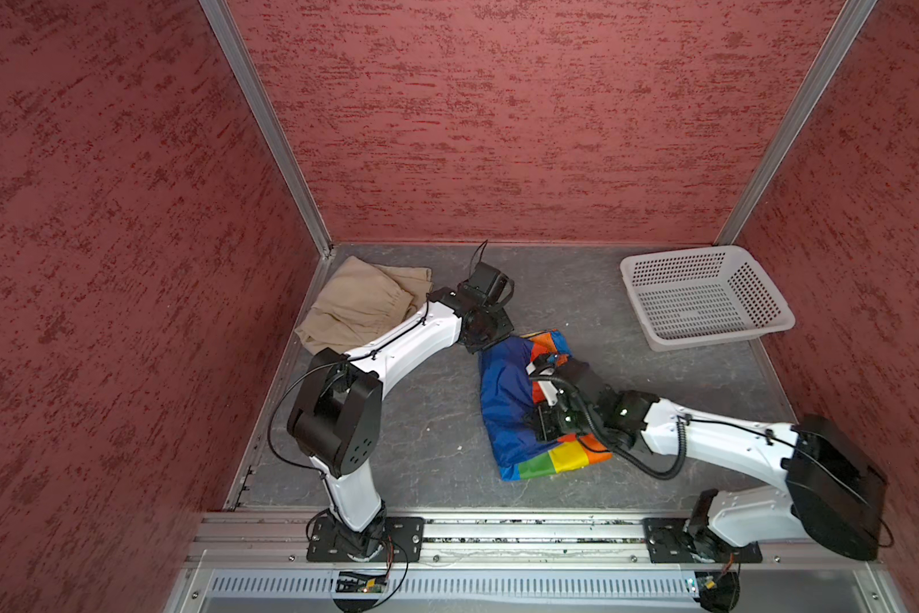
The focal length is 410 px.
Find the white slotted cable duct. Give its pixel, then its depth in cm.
(680, 582), 71.8 cm
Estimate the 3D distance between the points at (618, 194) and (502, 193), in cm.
31.8
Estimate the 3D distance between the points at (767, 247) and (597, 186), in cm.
46.8
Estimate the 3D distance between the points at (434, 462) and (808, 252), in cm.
93.8
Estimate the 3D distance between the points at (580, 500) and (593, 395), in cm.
30.1
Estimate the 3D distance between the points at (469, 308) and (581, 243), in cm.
70.2
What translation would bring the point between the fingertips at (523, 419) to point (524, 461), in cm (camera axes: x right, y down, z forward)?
0.2, 7.8, -0.9
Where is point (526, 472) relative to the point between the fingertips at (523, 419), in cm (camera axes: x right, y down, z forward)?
0.5, 9.7, -1.6
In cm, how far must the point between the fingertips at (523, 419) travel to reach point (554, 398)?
10.4
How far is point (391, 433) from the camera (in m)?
0.883
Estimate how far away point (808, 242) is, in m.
0.934
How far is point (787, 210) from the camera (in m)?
1.005
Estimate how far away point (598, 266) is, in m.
1.203
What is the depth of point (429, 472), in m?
0.833
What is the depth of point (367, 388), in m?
0.465
